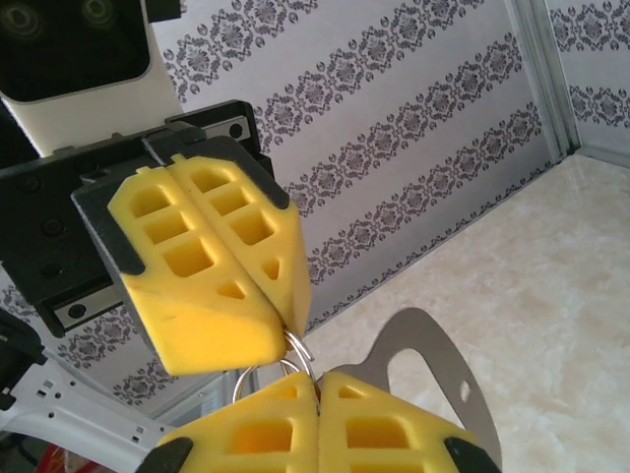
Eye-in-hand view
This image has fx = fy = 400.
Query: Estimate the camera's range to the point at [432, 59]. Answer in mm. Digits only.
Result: 664
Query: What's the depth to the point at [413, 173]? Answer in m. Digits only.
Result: 0.741
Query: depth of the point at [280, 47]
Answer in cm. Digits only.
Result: 60.6
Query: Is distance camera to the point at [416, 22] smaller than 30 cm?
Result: No.
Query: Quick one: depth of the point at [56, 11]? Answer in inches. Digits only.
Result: 4.3
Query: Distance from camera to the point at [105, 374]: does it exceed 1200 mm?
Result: No.
